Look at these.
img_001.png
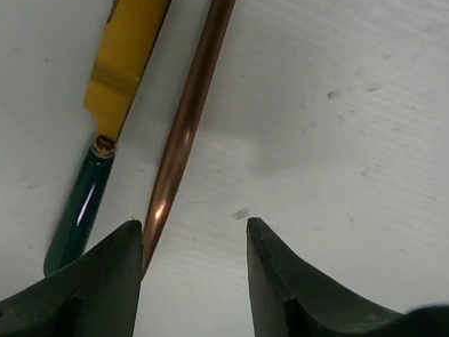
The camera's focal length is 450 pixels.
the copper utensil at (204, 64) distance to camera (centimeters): 13.7
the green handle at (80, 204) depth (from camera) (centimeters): 17.1
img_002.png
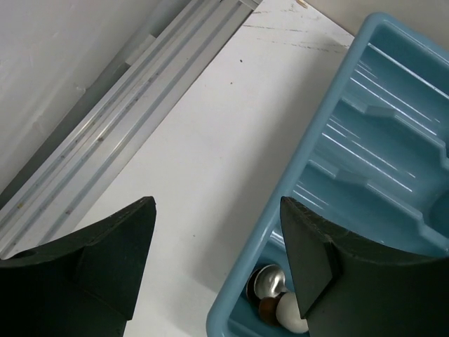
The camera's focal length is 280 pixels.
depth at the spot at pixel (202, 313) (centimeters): 35.5
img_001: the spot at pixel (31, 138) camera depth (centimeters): 16.4
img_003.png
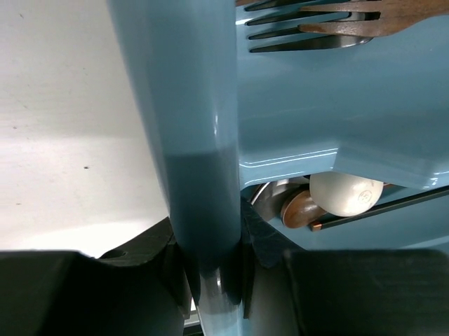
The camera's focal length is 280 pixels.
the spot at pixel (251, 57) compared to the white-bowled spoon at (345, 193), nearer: spot at pixel (251, 57)
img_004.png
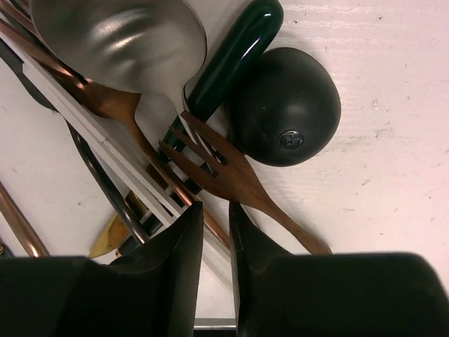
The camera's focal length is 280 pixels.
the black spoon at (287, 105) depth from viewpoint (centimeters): 10.0
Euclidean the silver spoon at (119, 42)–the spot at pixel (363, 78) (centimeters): 9.7
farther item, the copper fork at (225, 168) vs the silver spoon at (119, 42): copper fork
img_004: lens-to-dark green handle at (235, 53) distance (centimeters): 9.9
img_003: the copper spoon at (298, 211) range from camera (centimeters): 19.5
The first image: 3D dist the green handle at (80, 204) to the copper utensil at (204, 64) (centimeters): 7.5
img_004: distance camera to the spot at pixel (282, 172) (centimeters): 15.2
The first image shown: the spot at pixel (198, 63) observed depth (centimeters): 13.7
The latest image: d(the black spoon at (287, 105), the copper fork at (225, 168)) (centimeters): 4.2
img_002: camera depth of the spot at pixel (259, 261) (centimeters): 36.6
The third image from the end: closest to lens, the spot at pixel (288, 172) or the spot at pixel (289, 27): spot at pixel (288, 172)
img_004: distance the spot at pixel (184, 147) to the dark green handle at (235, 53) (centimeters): 4.9
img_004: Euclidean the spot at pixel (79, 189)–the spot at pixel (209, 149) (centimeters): 8.4
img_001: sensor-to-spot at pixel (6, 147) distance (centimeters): 16.8
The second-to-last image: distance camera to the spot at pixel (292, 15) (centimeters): 12.3
